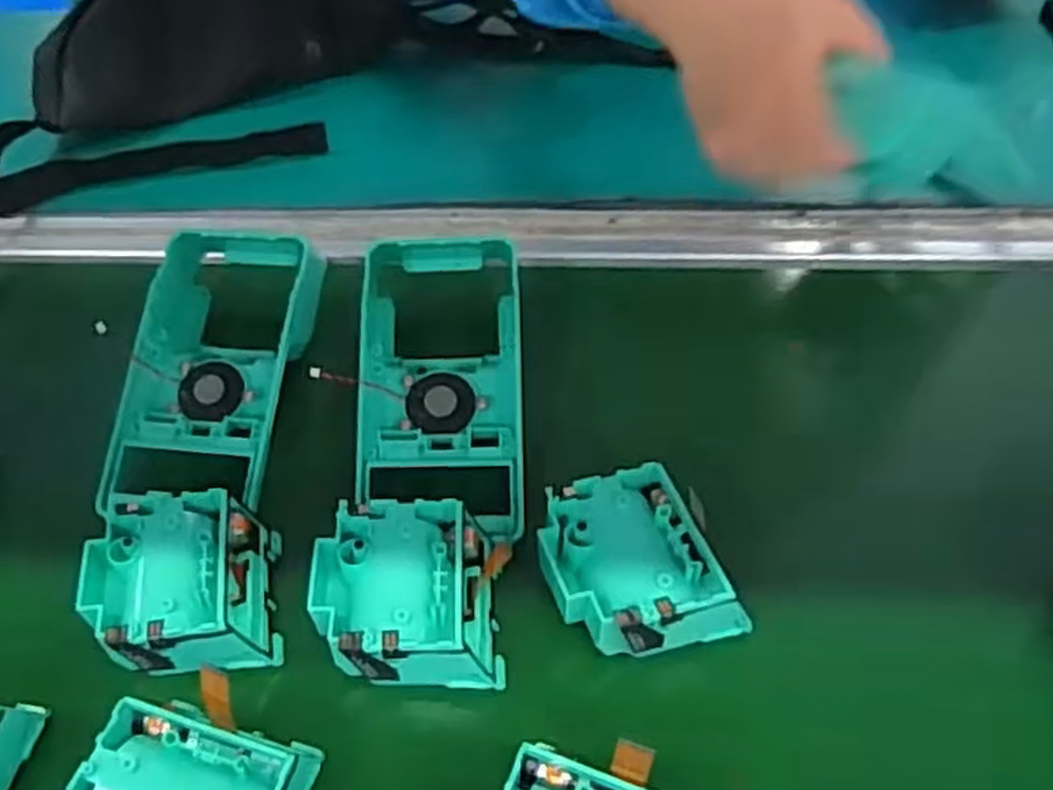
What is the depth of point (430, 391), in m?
0.444
